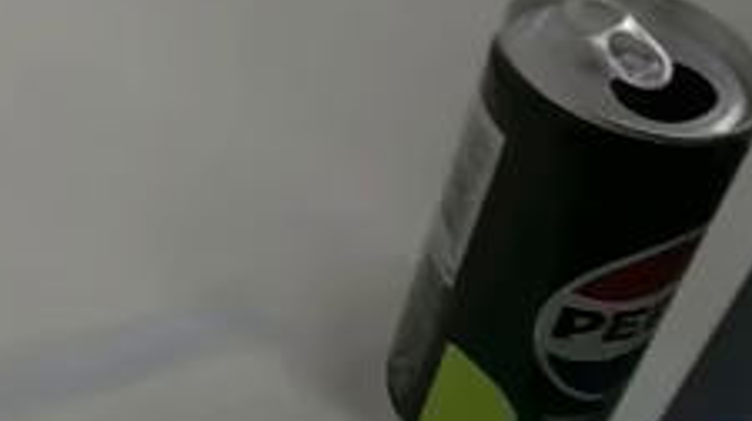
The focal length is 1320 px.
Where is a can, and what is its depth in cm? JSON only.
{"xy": [593, 155], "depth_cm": 23.7}
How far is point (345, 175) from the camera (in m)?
0.372
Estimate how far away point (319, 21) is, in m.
0.434
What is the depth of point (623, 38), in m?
0.256
